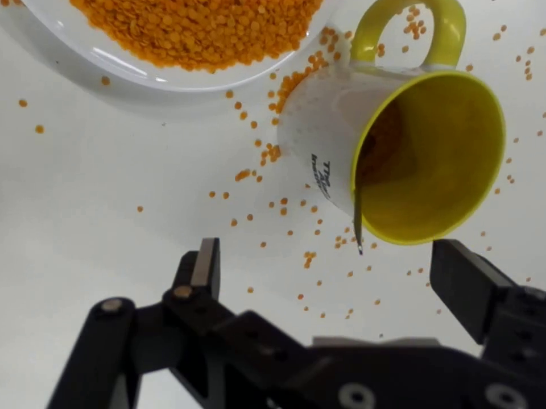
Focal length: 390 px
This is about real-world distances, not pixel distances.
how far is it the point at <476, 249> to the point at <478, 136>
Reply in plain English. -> The actual distance between the point at <476, 249> and the point at <478, 136> is close to 195 mm.
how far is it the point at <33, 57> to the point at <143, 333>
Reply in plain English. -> The actual distance between the point at <33, 57> and the point at <143, 333> is close to 164 mm.
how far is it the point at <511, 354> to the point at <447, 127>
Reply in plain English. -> The actual distance between the point at <511, 354> and the point at <447, 127> is close to 149 mm.
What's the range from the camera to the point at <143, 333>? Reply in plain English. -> From where the picture was taken, the point at <143, 333> is about 103 mm away.
